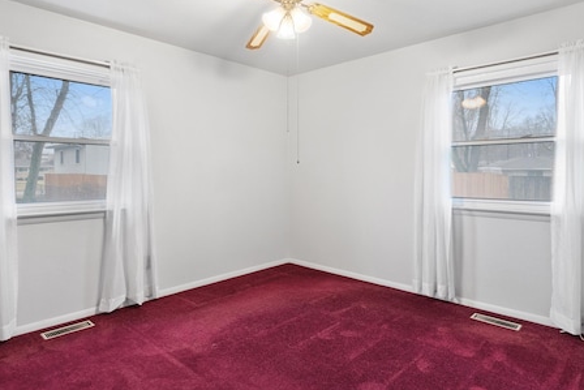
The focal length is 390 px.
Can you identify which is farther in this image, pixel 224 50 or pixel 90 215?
pixel 224 50

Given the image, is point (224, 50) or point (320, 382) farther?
point (224, 50)

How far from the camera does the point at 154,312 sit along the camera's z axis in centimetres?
342

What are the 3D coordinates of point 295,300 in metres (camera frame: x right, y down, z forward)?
(0.03, 0.98, 3.76)

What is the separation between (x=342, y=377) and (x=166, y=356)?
3.77 feet

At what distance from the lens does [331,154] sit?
4672 mm

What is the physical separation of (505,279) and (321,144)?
237cm

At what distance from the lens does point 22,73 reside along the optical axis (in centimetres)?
293

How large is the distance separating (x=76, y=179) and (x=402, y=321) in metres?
2.94

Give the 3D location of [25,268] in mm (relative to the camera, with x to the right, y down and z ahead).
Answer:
(-2039, 553, 2987)

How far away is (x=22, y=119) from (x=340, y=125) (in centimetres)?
311

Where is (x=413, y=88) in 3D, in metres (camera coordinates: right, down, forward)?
(1.21, -1.07, 3.91)

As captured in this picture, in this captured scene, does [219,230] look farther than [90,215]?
Yes

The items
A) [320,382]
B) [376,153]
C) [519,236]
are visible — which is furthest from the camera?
[376,153]

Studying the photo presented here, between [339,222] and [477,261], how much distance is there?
1545 mm

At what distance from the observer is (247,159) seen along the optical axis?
4.61 meters

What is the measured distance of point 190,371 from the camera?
247 cm

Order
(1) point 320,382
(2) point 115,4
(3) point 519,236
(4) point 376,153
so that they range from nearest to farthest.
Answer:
(1) point 320,382 → (2) point 115,4 → (3) point 519,236 → (4) point 376,153

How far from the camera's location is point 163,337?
294 cm

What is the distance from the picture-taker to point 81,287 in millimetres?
3285

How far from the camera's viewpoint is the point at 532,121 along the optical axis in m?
3.31

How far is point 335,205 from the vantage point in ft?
15.4

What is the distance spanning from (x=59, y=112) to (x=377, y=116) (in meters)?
3.04
